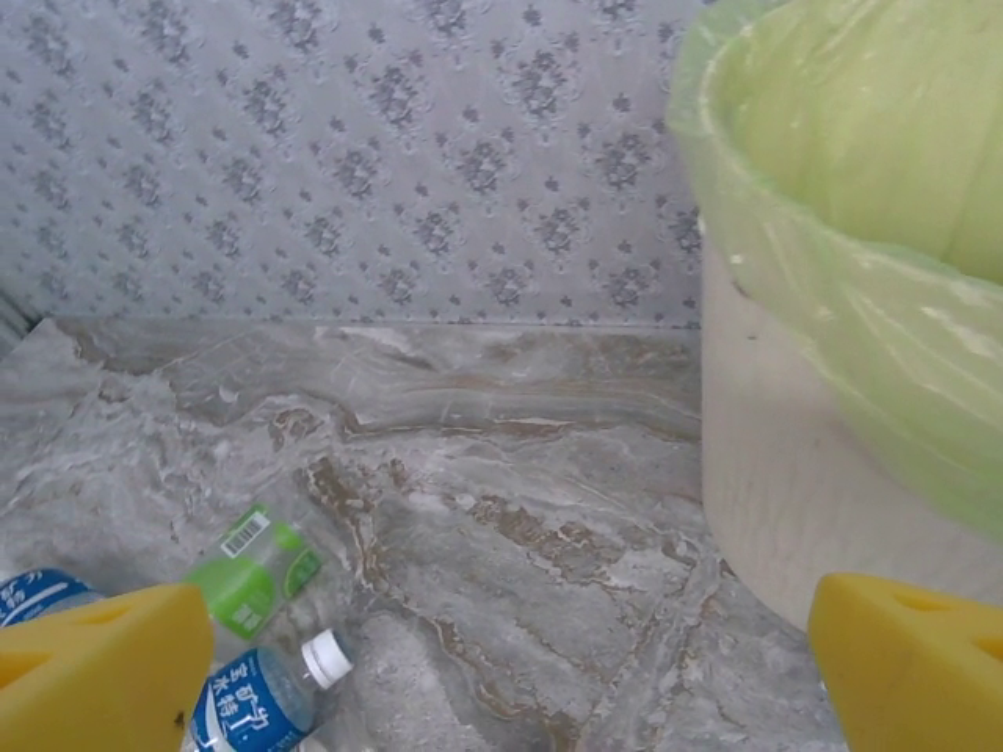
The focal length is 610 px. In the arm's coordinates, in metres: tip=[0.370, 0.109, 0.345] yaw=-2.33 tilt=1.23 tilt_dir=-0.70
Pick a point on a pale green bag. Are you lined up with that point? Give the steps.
Pale green bag: at (837, 124)
Going straight down, the gripper lands: below the picture
Offset right in the picture ≈ 0.180 m
Offset up in the picture ≈ 0.303 m
Picture right, in the arm's axes = (cos(yaw), sin(yaw)) = (cos(-2.33), sin(-2.33)) = (-0.688, -0.725)
Picture up, in the arm's axes = (-sin(yaw), cos(yaw)) = (0.725, -0.688)
Move = offset right × picture right + offset up × picture up = 0.180 × (-0.688, -0.725) + 0.303 × (0.725, -0.688) = (0.096, -0.339) m
Target = tip + move = (0.370, 0.109) + (0.096, -0.339) = (0.466, -0.230) m
Distance to move = √(0.096² + (-0.339)²) = 0.352 m
Lined up (within 0.02 m)? 0.352 ≥ 0.02, so no
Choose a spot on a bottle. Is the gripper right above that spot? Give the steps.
Bottle: at (256, 705)
Going straight down, the gripper lands: below the picture
Offset right in the picture ≈ -0.193 m
Offset up in the picture ≈ 0.072 m
Picture right, in the arm's axes = (cos(yaw), sin(yaw)) = (cos(-2.33), sin(-2.33)) = (-0.688, -0.725)
Picture up, in the arm's axes = (-sin(yaw), cos(yaw)) = (0.725, -0.688)
Move = offset right × picture right + offset up × picture up = -0.193 × (-0.688, -0.725) + 0.072 × (0.725, -0.688) = (0.185, 0.090) m
Target = tip + move = (0.370, 0.109) + (0.185, 0.090) = (0.555, 0.199) m
Distance to move = √(0.185² + 0.090²) = 0.206 m
Lined up (within 0.02 m)? 0.206 ≥ 0.02, so no
